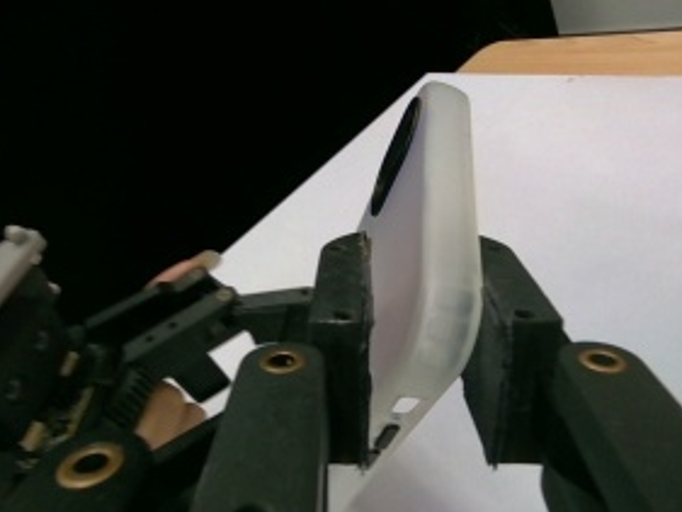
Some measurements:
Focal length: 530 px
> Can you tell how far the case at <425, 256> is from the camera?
Somewhere near 8.8 cm.
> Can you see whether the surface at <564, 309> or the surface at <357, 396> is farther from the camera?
The surface at <564, 309> is the more distant one.
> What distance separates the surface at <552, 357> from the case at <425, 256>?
My estimate is 2.6 cm.
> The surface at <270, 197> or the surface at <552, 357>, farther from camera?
The surface at <270, 197> is further away.
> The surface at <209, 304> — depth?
About 20.5 cm from the camera.
